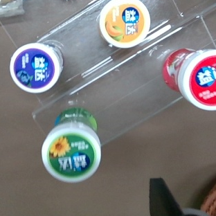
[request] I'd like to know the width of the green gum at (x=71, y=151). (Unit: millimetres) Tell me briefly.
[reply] Looks like 53 millimetres.
